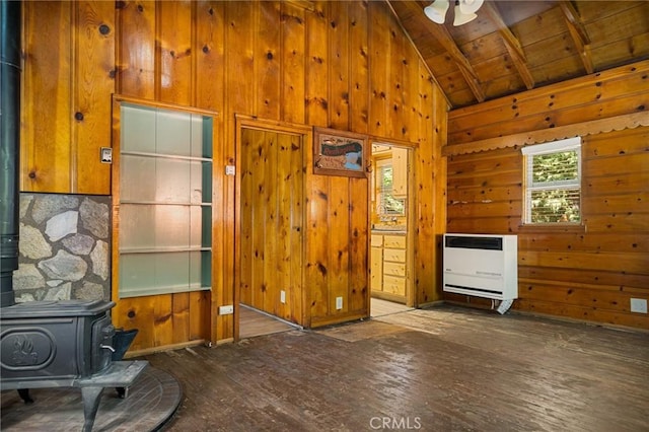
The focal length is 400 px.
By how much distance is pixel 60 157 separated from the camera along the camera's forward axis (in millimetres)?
2893

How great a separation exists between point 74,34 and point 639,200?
16.8ft

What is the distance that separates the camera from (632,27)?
3766 mm

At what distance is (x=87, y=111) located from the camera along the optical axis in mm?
2998

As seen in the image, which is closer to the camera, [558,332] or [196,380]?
[196,380]

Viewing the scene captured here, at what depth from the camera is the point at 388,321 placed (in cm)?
444

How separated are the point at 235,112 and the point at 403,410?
2789 millimetres

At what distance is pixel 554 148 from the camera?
14.7ft

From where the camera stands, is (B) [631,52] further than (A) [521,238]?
No

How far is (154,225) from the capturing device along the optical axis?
3.35 metres

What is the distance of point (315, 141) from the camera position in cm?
419

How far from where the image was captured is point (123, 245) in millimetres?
3199

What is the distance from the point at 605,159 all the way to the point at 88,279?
487cm

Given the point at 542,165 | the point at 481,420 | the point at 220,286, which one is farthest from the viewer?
the point at 542,165

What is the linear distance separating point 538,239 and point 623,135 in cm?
135

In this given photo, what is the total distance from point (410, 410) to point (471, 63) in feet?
13.9

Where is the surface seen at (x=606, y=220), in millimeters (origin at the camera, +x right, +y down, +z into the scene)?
(2876, 46, 4062)

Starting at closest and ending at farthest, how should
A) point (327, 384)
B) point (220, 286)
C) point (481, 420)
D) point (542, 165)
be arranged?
point (481, 420)
point (327, 384)
point (220, 286)
point (542, 165)

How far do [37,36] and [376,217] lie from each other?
539cm

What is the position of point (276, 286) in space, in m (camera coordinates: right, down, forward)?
(-0.56, 0.82, 4.62)

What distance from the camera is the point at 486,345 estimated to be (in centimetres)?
357

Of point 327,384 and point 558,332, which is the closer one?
point 327,384

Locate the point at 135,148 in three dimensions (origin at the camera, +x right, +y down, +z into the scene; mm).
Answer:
(-1537, -548, 3242)
